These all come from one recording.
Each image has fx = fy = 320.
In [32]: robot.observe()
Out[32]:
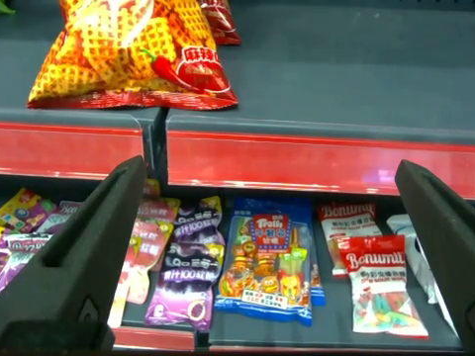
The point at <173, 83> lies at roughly 21 centimetres from the camera.
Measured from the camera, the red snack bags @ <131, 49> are 20 centimetres away.
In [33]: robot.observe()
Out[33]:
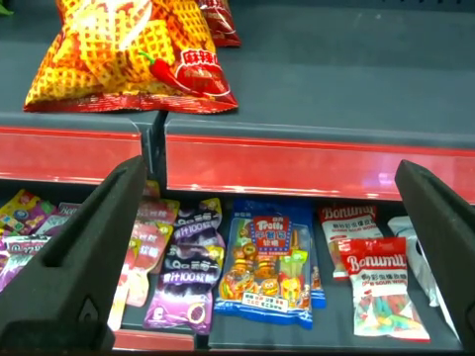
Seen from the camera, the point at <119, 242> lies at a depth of 10 centimetres.
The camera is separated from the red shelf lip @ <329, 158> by 20 centimetres.
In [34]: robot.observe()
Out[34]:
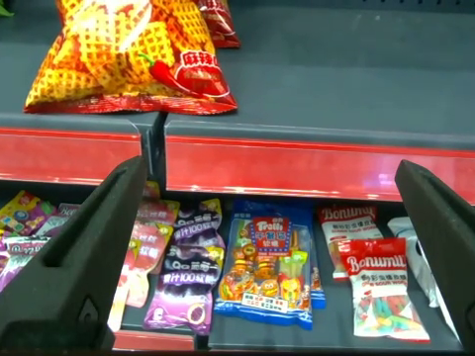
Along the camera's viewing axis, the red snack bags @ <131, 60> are 20 centimetres out.
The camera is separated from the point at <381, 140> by 20 centimetres.
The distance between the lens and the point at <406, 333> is 45 centimetres.
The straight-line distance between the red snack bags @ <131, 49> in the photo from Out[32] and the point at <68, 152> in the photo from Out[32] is 8 centimetres.
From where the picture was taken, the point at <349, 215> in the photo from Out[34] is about 58 centimetres away.
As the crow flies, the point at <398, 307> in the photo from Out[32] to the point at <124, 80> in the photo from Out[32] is 47 centimetres.
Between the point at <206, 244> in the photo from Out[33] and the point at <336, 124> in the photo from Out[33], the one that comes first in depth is the point at <336, 124> in the photo from Out[33].
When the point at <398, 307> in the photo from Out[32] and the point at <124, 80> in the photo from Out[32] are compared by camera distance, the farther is the point at <398, 307> in the photo from Out[32].
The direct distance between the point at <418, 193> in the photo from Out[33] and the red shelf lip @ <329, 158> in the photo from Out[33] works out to 9 centimetres.
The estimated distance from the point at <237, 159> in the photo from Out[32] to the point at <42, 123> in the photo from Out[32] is 13 centimetres.
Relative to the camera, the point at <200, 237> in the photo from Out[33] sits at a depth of 55 centimetres.
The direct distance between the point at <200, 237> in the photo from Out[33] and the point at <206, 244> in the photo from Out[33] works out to 2 centimetres.
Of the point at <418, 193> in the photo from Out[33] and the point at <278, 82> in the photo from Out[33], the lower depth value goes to the point at <418, 193> in the photo from Out[33].
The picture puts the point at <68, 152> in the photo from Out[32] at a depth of 22 centimetres.
